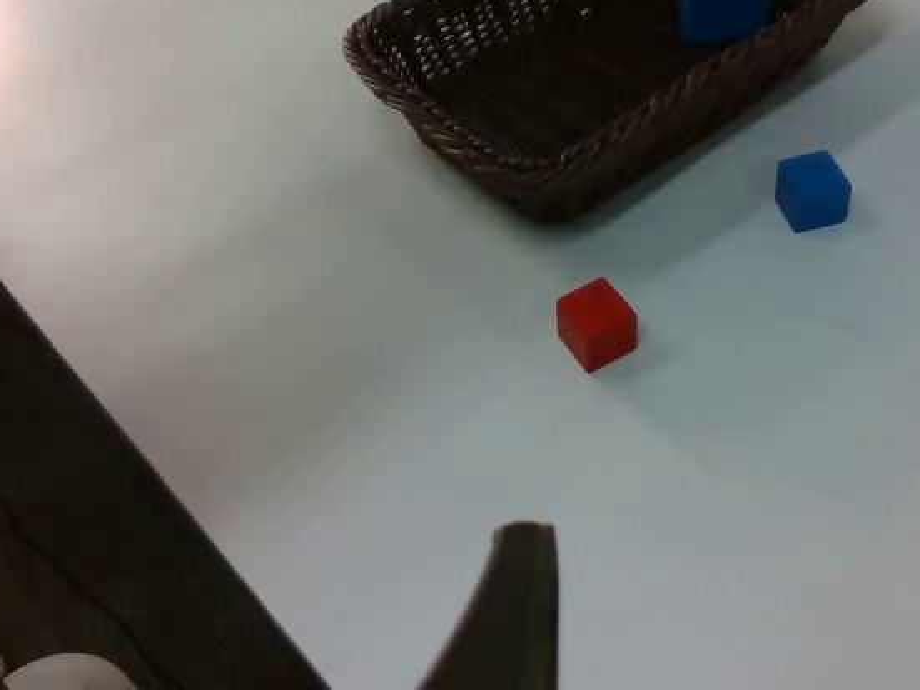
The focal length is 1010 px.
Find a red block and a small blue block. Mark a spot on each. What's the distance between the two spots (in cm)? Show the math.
Red block: pixel (595, 318), depth ≈ 48.7 cm
Small blue block: pixel (813, 189), depth ≈ 52.8 cm
Difference across the image ≈ 13.4 cm
Depth difference = 52.8 − 48.7 = 4.1 cm
Straight-line distance = √(difference across the image² + depth difference²) = √(13.4² + 4.1²) = 14.0 cm
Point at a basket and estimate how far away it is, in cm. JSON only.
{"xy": [535, 59], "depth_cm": 65.8}
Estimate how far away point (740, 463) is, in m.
0.455
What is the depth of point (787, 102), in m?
0.620
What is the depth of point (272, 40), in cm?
72.2
